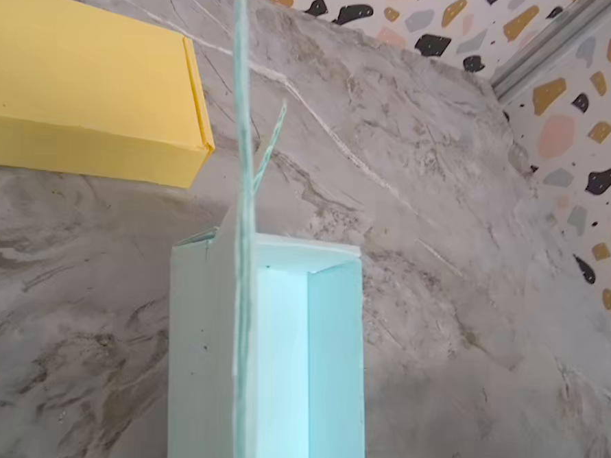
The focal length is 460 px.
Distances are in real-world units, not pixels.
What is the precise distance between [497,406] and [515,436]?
2.6 centimetres

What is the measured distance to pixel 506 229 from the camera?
1.921 ft

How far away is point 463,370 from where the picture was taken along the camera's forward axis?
1.390 ft

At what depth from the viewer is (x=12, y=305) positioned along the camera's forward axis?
235mm

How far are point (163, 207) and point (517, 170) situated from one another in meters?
0.53

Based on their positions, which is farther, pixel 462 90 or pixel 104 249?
pixel 462 90

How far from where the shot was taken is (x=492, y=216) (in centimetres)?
58.3

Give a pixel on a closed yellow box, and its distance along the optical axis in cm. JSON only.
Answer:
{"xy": [74, 84], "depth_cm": 27.3}

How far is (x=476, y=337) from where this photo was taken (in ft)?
1.50

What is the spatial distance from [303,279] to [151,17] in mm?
273

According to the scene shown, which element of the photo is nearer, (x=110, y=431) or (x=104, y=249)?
(x=110, y=431)

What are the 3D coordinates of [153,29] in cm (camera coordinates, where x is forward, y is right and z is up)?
(33.6, -11.3, 13.6)

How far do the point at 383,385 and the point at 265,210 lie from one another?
158 millimetres

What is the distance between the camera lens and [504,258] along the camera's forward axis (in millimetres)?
554

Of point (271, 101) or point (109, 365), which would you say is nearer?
point (109, 365)

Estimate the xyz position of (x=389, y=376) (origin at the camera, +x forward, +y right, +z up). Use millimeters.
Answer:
(370, 64, -110)

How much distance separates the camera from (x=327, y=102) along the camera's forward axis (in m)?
0.50

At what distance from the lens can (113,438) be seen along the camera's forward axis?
23.4 cm
